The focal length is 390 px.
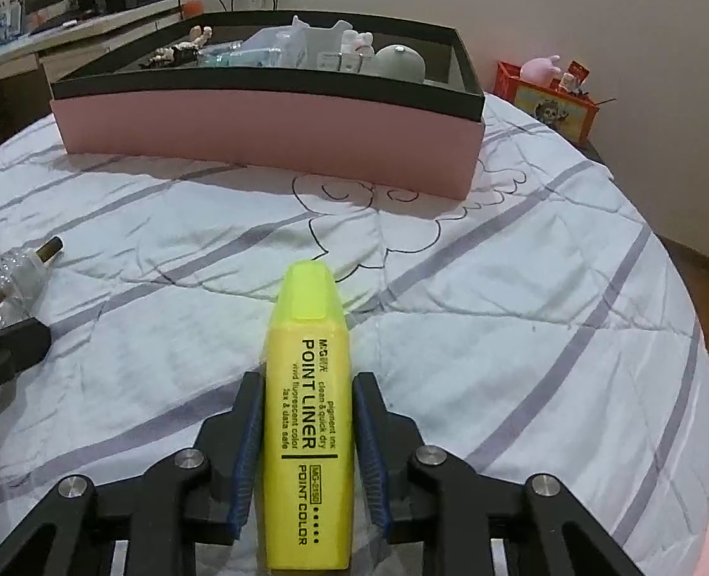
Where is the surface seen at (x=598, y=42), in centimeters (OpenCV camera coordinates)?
(87.4, -82.8, 94.9)

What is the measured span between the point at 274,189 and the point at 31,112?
2.402 m

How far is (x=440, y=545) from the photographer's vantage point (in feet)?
0.178

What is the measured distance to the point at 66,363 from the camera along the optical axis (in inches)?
4.38

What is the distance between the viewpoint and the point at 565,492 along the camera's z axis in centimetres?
6.4

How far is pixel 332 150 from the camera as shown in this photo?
0.634 ft

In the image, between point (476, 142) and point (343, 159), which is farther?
point (343, 159)

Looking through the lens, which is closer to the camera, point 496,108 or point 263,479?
point 263,479

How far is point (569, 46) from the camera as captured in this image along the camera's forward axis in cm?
99.4

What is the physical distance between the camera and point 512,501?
69 millimetres

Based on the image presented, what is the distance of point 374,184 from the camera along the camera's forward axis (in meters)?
0.199

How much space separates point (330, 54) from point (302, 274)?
0.705 ft

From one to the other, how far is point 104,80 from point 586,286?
0.944ft

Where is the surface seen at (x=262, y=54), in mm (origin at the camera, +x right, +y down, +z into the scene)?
(-46, -128, 181)

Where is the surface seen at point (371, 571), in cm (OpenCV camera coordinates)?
(0.7, 7.3, 8.2)

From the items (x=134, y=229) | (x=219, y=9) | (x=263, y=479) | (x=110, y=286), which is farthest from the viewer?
(x=219, y=9)

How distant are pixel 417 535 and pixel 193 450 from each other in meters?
0.051

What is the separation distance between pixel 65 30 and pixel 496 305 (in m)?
1.305

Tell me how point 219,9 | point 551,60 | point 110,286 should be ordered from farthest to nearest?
point 219,9, point 551,60, point 110,286

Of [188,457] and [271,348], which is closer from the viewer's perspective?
[188,457]

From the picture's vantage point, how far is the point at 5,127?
4.728 ft

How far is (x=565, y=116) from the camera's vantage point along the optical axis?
1002 millimetres
